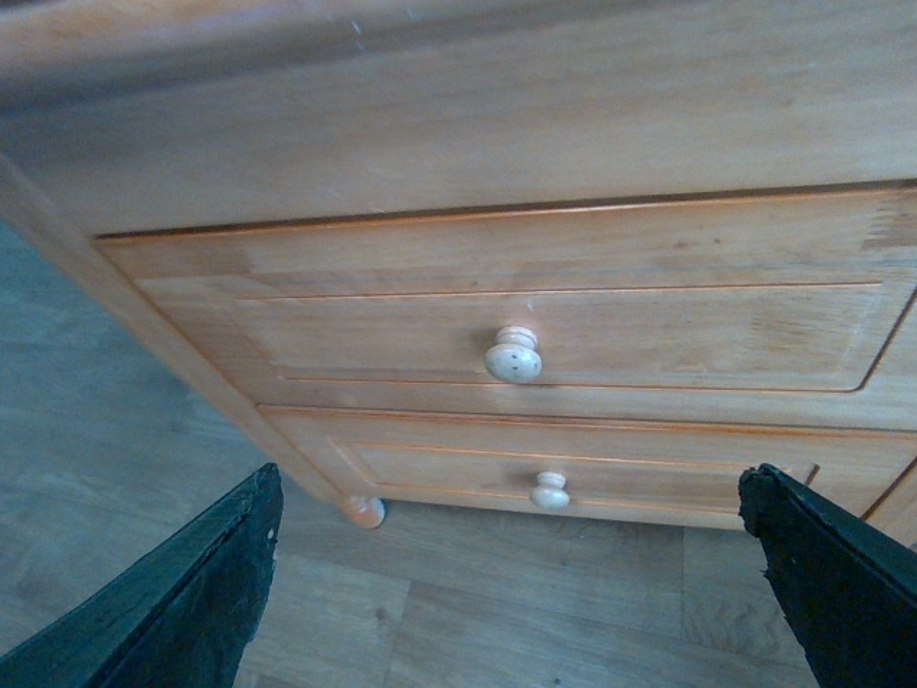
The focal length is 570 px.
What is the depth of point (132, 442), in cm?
72.5
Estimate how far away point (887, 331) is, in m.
0.210
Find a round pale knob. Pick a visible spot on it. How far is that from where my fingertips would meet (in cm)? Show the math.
Where the fingertips would meet: pixel (503, 479), depth ~ 10.0 cm
Round pale knob: pixel (549, 495), depth ~ 35.1 cm
Ahead = object depth - fingertip depth = 35.1 - 10.0 = 25.1 cm
Right of the fingertips ~ 4.8 cm
Down from the fingertips ~ 6.6 cm
Distance = sqrt(ahead**2 + right**2 + down**2) = sqrt(25.1**2 + 4.8**2 + 6.6**2) = 26.4 cm
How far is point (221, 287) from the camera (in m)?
0.263
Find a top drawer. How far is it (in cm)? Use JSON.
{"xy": [721, 301], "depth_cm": 21.0}
